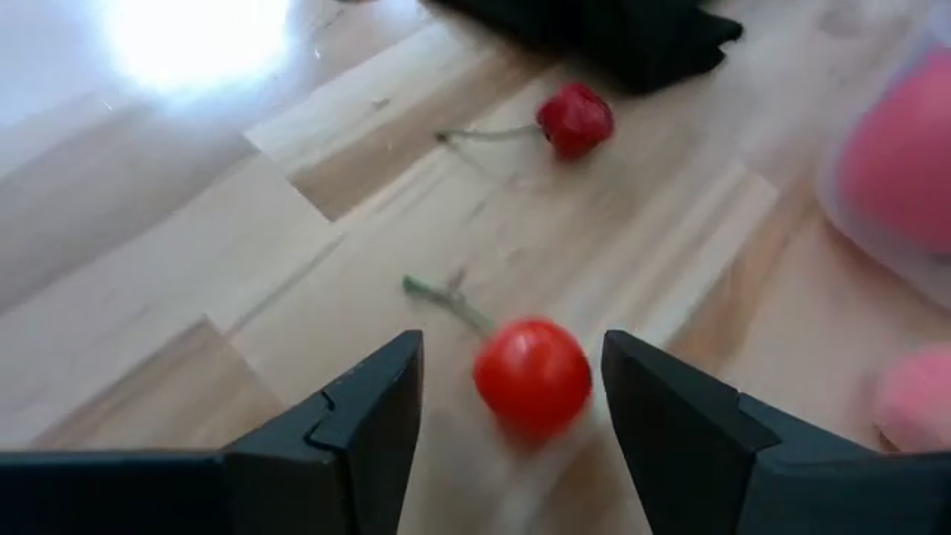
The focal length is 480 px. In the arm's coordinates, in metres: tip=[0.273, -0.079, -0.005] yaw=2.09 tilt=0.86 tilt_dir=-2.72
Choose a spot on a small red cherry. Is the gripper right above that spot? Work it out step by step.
Small red cherry: at (534, 376)
Going straight down, the gripper lands at: (522, 356)
Gap right in the image: about 0.000 m
Gap up in the image: about -0.007 m
Image right, in the arm's axes = (cos(yaw), sin(yaw)) = (cos(2.09), sin(2.09)) = (-0.496, 0.868)
Image up, in the arm's axes = (-sin(yaw), cos(yaw)) = (-0.868, -0.496)
Move = gap right * image right + gap up * image up = 0.000 * (-0.496, 0.868) + (-0.007) * (-0.868, -0.496) = (0.006, 0.003) m
New position = tip + move = (0.273, -0.079) + (0.006, 0.003) = (0.279, -0.076) m
Distance to move = sqrt(0.006^2 + 0.003^2) = 0.007 m
Lined up (within 0.02 m)? 0.007 < 0.02, so yes
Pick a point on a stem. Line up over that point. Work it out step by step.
Stem: at (443, 299)
Going straight down, the gripper lands at: (522, 356)
Gap right in the image: about -0.018 m
Gap up in the image: about 0.016 m
Image right, in the arm's axes = (cos(yaw), sin(yaw)) = (cos(2.09), sin(2.09)) = (-0.496, 0.868)
Image up, in the arm's axes = (-sin(yaw), cos(yaw)) = (-0.868, -0.496)
Move = gap right * image right + gap up * image up = -0.018 * (-0.496, 0.868) + 0.016 * (-0.868, -0.496) = (-0.005, -0.024) m
New position = tip + move = (0.273, -0.079) + (-0.005, -0.024) = (0.268, -0.103) m
Distance to move = sqrt((-0.005)^2 + (-0.024)^2) = 0.025 m
Lined up already (within 0.02 m)? 0.025 >= 0.02, so no
